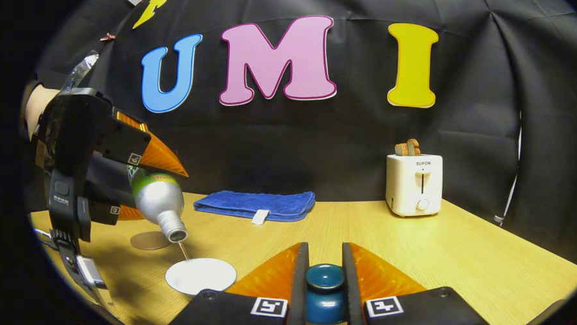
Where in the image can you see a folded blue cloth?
(255,203)

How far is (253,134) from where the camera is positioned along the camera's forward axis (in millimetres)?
683

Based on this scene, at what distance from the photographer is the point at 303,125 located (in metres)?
0.642

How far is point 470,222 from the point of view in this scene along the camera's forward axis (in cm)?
32.2

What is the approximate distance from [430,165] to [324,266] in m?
0.434

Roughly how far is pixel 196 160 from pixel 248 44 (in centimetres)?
51.4

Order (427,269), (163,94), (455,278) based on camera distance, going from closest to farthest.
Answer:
(455,278)
(427,269)
(163,94)

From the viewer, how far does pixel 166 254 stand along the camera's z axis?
29.3cm

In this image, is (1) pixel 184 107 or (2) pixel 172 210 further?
(1) pixel 184 107

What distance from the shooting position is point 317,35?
21.10 inches

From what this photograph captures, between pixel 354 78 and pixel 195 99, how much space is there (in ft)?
1.843

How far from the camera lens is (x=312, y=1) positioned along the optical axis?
1.648 feet

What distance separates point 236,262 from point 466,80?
2.640 ft

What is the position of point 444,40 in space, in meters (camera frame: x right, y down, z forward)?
(0.474, -0.447, 0.405)

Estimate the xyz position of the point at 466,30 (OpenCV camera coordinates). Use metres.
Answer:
(0.572, -0.511, 0.352)

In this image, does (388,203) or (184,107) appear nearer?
(388,203)

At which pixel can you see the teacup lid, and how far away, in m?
(324, 293), 0.087 m

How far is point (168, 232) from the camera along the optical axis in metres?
0.200

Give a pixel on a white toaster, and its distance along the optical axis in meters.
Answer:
(415, 183), 0.422 meters

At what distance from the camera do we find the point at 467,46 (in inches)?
14.73
